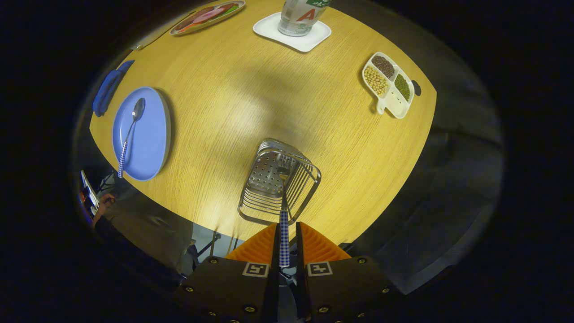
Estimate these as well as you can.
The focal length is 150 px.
closer one? the surface at x=376, y=145 / the surface at x=345, y=64
The surface at x=345, y=64.
What's the additional depth of the surface at x=202, y=237 compared with the surface at x=194, y=74 (inches)?
34.7 inches.
Which is closer to where the photo was taken from, the surface at x=238, y=124 or the surface at x=319, y=162?
The surface at x=238, y=124.
